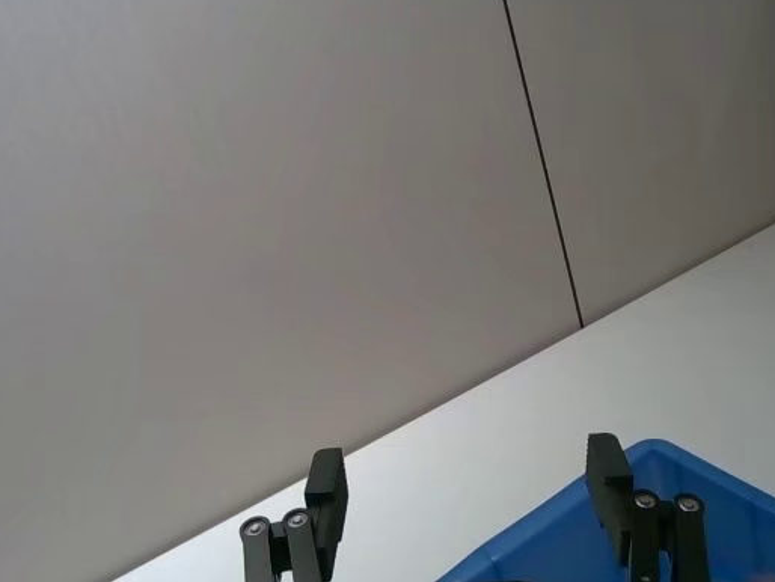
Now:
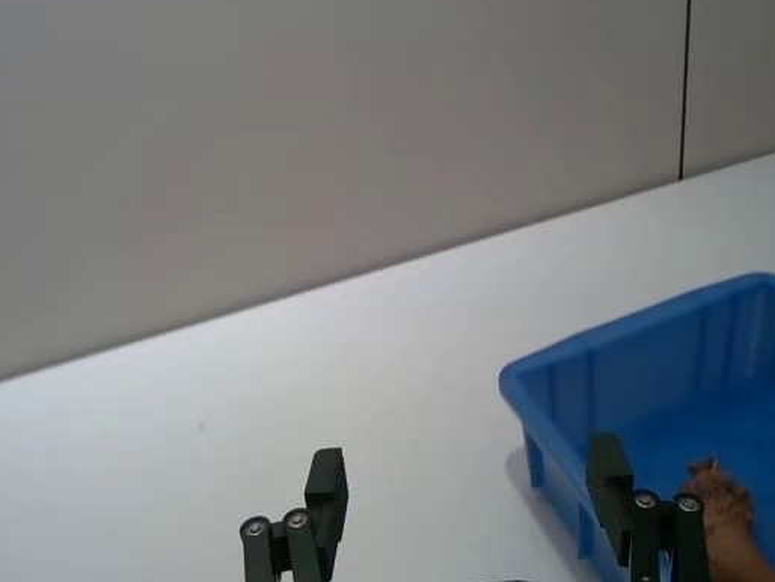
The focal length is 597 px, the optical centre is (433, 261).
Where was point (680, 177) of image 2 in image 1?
[581, 324]
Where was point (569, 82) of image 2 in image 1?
[453, 262]
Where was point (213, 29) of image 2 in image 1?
[94, 286]
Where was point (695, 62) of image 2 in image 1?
[567, 221]
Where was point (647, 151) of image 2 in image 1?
[544, 307]
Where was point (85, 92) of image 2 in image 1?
out of view
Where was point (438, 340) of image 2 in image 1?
[361, 557]
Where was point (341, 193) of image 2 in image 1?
[248, 413]
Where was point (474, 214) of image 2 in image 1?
[388, 404]
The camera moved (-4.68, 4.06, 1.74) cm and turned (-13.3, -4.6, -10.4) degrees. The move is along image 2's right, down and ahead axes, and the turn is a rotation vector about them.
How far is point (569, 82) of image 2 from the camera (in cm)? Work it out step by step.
Same point in image 1: (453, 262)
Lens distortion: small
Corrected for the turn = (453, 262) rotated by (13.3, 4.6, 10.4) degrees = (515, 129)
Parallax in x = 515 − 569 = -54 px
Pixels from centre = 515 − 433 = 82 px
Depth = (focal length × move right − pixels from centre × move ahead) / parallax = (597 × (-4.68) − 82 × 1.74) / (-54) = (-2793.96 − 142.68) / (-54) = -2936.64 / (-54) = 54.4 cm
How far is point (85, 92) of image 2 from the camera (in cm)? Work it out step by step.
Same point in image 1: out of view, so can't triangulate
Depth by eye ≈ 41.1 cm
